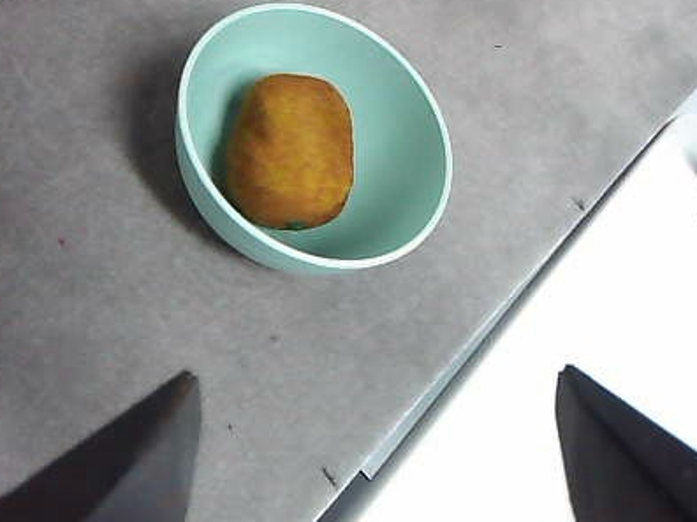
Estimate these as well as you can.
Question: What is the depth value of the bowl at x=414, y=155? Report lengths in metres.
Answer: Looks like 0.365 m.

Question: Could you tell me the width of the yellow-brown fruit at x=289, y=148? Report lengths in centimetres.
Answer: Maybe 5.4 cm.

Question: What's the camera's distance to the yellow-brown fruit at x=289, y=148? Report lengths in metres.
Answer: That's 0.324 m.

